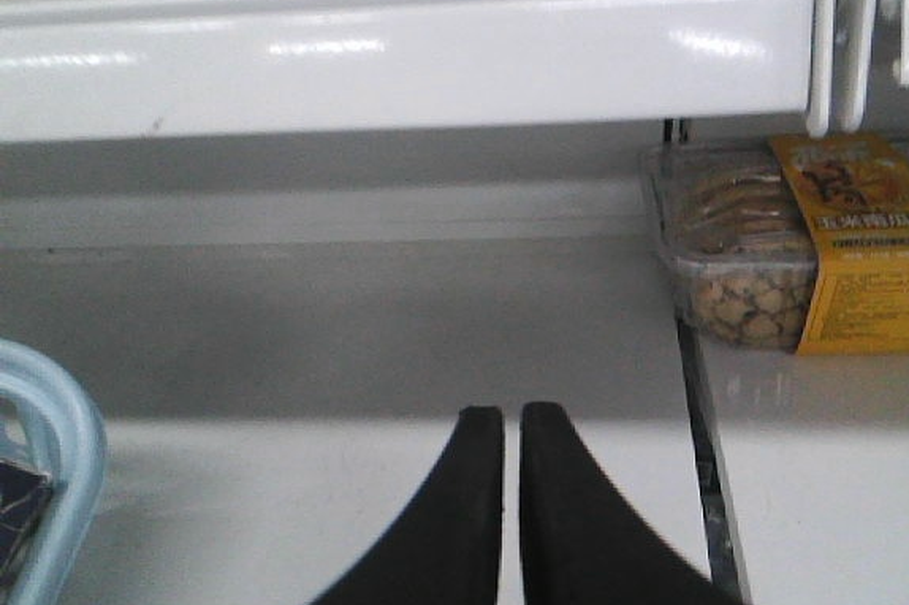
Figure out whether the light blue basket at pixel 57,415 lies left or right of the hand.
left
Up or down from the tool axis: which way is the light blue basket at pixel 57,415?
down
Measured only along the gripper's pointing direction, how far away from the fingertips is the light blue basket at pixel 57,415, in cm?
15.5
